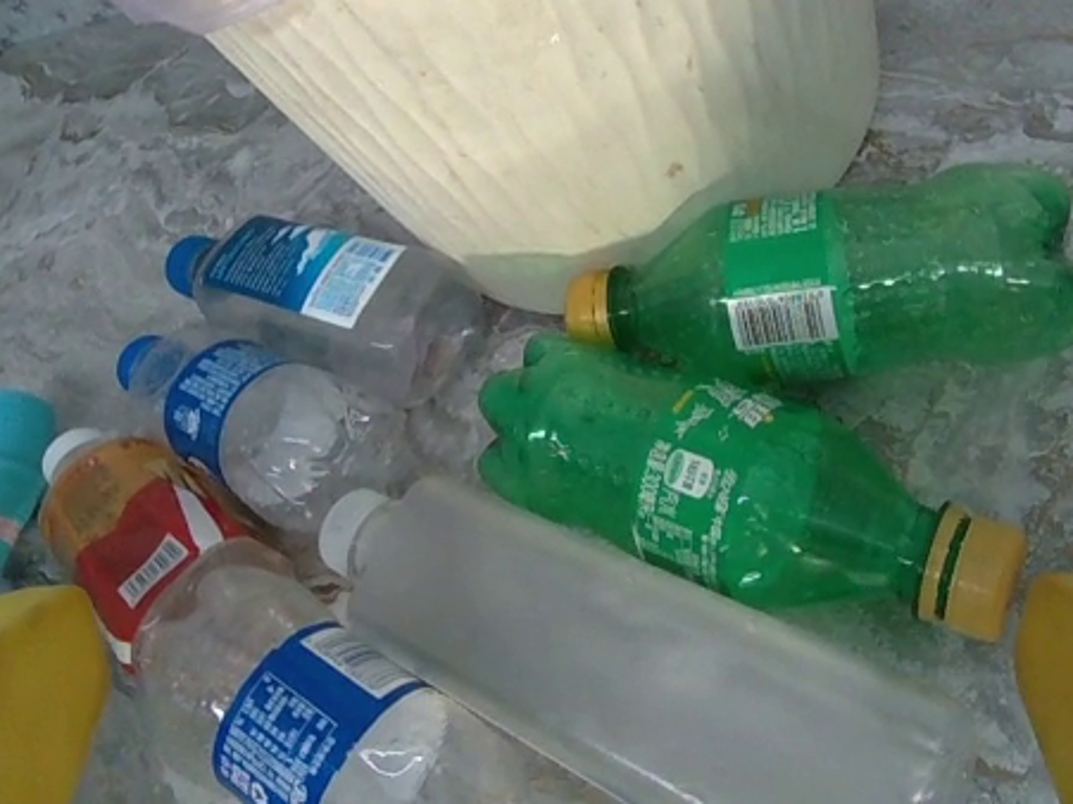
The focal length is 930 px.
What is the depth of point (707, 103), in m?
0.28
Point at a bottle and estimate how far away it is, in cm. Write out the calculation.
Pixel: (843, 281)
Edge pixels: (567, 308), (1062, 255)
Span in the image = sqrt((1062 - 567)^2 + (308 - 255)^2) = 498 px
Physical span: about 15.3 cm
Distance = focal length * physical span / span in the image = 930 * 15.3 / 498 = 28.6 cm
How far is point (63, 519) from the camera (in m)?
0.35
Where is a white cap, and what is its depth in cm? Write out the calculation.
Pixel: (350, 512)
Edge pixels: (328, 564), (367, 491)
Span in the image = sqrt((367 - 328)^2 + (564 - 491)^2) = 83 px
Physical span: about 2.7 cm
Distance = focal length * physical span / span in the image = 930 * 2.7 / 83 = 30.3 cm
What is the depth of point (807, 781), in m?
0.21
